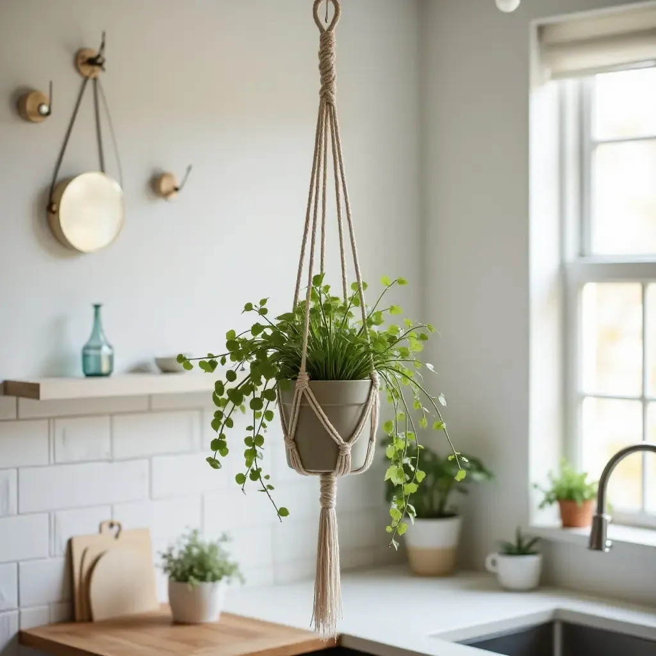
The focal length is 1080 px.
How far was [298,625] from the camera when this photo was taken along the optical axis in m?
2.58

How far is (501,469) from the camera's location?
10.4ft

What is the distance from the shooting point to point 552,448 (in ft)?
10.3

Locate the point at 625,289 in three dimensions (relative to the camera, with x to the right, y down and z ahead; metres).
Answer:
(0.83, -0.11, 3.03)

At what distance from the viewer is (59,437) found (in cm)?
265

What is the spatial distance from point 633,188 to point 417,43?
34.0 inches

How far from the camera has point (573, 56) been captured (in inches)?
119

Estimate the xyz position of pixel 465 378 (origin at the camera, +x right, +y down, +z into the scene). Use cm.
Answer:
(42, 16, 330)

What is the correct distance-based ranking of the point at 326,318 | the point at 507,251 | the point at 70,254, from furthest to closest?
the point at 507,251, the point at 70,254, the point at 326,318

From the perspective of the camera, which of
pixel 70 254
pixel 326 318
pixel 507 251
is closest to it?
pixel 326 318

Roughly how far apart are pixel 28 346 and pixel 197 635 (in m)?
0.79

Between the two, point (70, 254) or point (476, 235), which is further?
point (476, 235)

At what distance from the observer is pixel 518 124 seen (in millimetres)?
3115

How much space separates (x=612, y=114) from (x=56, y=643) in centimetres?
204

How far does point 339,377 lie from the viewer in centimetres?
168

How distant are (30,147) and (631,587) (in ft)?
6.29

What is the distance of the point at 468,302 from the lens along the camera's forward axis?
129 inches

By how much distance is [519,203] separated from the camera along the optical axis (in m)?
3.11

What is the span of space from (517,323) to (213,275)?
2.93ft

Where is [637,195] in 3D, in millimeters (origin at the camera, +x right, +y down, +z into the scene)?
(865, -371, 3020)

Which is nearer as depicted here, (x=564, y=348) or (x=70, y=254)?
(x=70, y=254)

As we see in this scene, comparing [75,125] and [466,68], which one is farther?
[466,68]

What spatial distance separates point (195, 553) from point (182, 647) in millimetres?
321
